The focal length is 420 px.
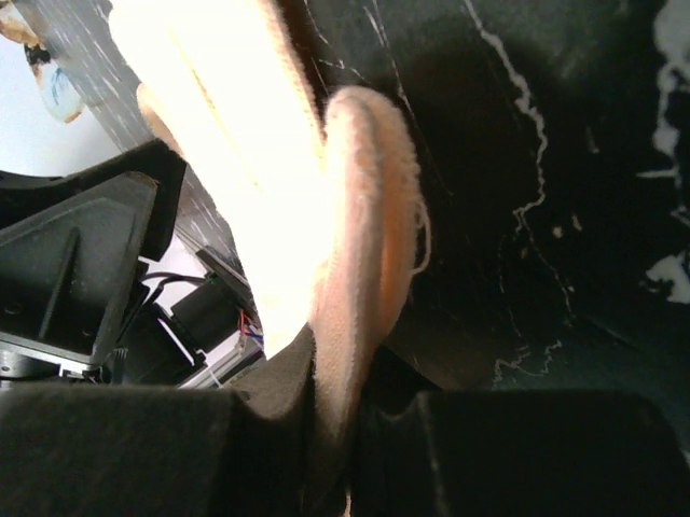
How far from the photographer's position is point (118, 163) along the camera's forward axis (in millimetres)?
206

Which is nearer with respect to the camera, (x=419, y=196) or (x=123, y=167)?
(x=419, y=196)

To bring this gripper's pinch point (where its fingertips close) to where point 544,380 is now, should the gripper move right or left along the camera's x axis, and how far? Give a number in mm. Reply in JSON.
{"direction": "right", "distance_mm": 44}

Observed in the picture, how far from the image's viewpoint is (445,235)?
83mm

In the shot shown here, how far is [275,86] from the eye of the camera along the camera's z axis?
8.5cm

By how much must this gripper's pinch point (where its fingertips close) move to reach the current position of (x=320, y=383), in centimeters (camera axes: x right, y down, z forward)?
(-0.2, 0.4, -6.8)

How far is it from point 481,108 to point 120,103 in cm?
33.1

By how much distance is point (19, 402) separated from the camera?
0.032 meters

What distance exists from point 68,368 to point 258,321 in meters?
0.240

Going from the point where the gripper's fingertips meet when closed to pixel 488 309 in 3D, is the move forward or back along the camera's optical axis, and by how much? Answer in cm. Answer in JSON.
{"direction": "back", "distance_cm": 6.2}

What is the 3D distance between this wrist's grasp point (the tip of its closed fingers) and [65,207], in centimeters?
11.4

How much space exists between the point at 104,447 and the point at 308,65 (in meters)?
0.074

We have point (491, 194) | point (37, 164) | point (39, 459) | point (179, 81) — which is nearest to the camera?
point (39, 459)

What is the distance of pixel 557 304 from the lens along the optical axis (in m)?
0.069

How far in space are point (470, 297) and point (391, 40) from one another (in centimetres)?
5.3

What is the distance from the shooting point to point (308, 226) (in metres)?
0.114

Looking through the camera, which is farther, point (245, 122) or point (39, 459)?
point (245, 122)

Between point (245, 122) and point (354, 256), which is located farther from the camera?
point (245, 122)

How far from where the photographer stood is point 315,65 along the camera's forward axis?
0.267 feet

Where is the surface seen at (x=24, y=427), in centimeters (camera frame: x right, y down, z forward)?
(-2.4, 1.2, 3.1)

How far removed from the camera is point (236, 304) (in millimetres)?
438

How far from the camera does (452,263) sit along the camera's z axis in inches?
3.44

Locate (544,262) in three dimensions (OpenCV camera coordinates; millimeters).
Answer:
(31, 0, 66)

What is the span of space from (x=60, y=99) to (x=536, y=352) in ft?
2.329

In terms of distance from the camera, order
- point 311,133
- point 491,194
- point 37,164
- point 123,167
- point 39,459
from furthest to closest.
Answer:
point 37,164
point 123,167
point 311,133
point 491,194
point 39,459

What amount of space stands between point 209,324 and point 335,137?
1.280 ft

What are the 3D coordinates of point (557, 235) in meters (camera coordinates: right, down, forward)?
(0.030, -0.004, 0.060)
